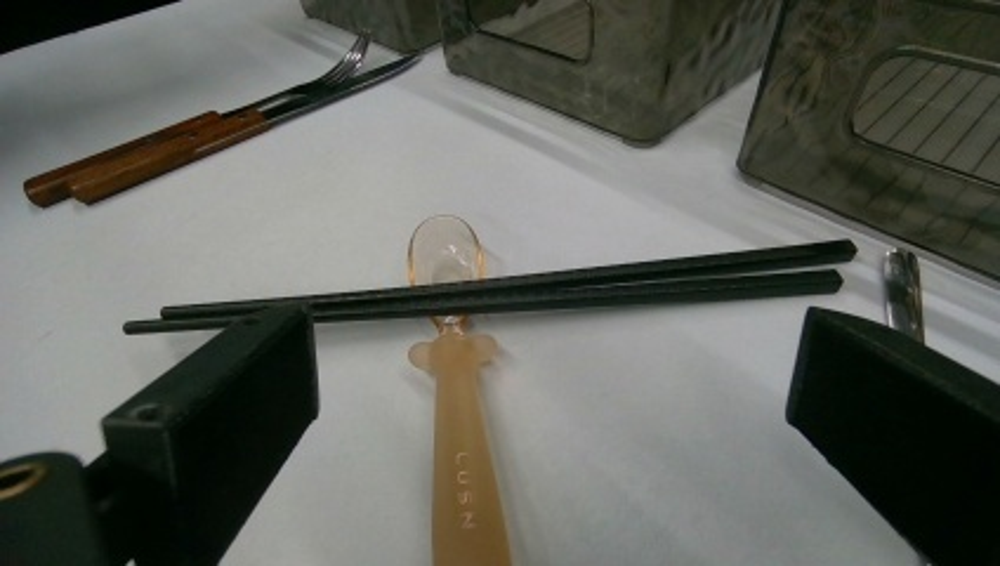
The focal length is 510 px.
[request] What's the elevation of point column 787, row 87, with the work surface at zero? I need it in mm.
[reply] 40 millimeters
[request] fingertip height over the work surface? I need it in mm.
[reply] 49 millimeters
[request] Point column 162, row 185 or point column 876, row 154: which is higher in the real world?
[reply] Point column 876, row 154
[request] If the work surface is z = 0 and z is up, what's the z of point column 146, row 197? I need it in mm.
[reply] 0 millimeters
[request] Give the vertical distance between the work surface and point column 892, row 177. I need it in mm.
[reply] 21 millimeters
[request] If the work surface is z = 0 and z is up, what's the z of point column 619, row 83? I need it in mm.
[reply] 28 millimeters
